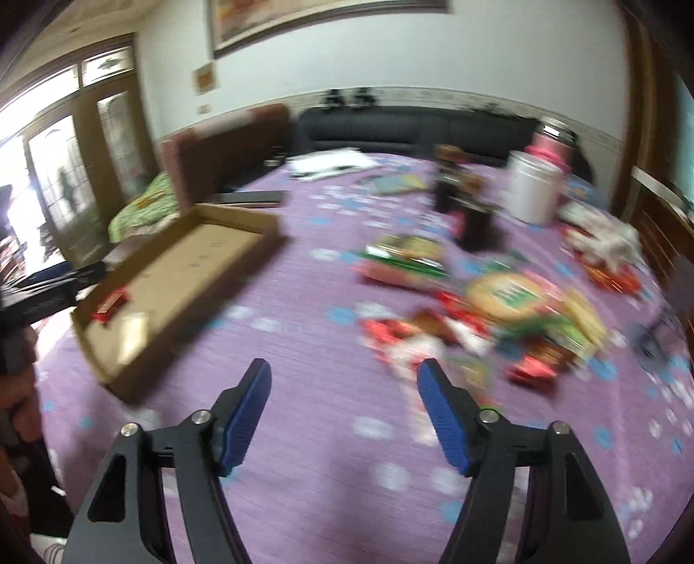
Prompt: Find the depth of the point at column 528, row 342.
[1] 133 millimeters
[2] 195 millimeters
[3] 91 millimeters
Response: [2]

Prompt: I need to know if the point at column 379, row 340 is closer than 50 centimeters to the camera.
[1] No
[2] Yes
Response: [2]

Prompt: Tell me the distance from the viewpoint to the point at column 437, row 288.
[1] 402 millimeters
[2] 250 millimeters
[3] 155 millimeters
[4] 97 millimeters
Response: [2]

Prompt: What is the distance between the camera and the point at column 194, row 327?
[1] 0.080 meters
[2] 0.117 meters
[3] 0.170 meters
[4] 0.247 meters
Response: [4]

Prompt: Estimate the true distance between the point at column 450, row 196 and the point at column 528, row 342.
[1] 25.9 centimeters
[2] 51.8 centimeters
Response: [1]

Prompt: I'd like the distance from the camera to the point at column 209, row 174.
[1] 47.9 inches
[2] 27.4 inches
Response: [1]

